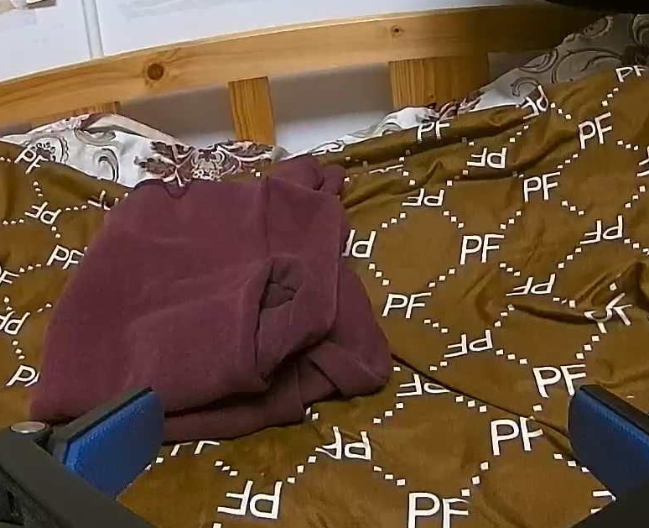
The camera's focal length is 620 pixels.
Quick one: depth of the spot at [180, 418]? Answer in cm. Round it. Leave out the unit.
38
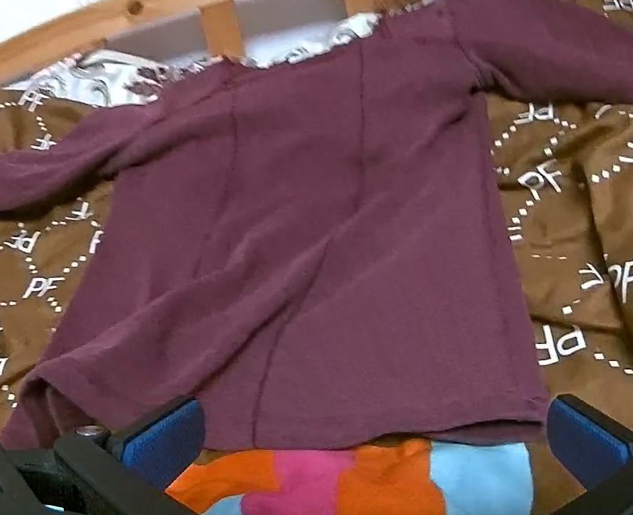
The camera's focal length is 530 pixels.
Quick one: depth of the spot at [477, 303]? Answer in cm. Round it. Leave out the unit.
31
